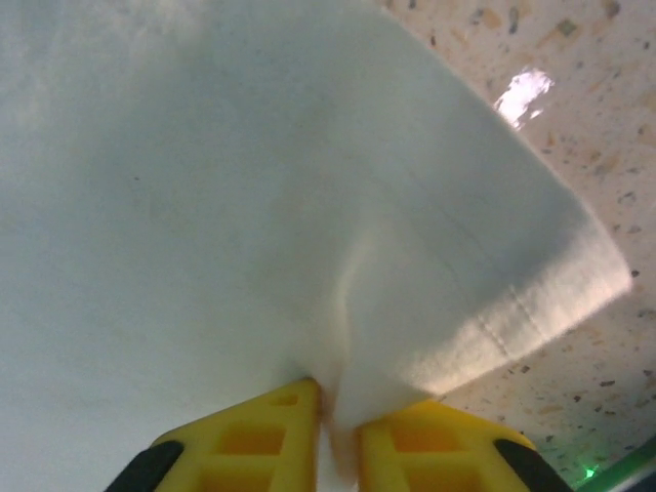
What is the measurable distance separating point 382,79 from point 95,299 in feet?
0.238

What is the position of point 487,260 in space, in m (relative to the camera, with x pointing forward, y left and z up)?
(0.067, -0.027, -0.002)

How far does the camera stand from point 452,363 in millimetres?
72

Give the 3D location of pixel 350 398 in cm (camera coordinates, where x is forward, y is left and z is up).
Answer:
(7.5, -0.4, -2.8)

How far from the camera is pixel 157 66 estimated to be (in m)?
0.063

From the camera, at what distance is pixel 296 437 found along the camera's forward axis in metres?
0.065

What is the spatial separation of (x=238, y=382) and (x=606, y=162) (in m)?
0.082

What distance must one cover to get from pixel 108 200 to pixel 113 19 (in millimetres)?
31

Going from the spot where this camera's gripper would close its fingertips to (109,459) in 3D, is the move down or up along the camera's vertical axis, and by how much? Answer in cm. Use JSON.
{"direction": "down", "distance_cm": 2.3}

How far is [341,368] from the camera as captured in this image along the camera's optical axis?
3.17 inches

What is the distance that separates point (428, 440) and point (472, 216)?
3.9 centimetres

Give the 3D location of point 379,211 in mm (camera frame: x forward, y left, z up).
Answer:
(70, -9, 7)

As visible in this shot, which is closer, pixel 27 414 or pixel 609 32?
pixel 609 32

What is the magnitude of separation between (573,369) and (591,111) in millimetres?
52

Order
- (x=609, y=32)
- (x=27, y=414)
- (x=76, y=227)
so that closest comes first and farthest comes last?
(x=609, y=32) < (x=76, y=227) < (x=27, y=414)

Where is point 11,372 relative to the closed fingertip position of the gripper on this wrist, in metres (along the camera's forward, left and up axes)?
(0.003, 0.078, 0.005)

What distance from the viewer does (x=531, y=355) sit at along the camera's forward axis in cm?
8.1

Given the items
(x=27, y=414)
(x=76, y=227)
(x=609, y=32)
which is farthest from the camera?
(x=27, y=414)

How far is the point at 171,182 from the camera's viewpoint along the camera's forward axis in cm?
7.3

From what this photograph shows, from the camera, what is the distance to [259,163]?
0.230 feet

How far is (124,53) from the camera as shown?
2.46 inches

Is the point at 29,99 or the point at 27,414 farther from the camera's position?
the point at 27,414

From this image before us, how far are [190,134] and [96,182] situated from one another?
2.1 cm

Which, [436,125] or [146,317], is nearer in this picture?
[436,125]

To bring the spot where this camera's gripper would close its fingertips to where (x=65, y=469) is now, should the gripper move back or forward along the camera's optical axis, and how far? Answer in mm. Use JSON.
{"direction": "forward", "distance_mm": 20}

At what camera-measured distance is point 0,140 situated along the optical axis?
0.070m

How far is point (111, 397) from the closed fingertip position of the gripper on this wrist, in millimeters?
55
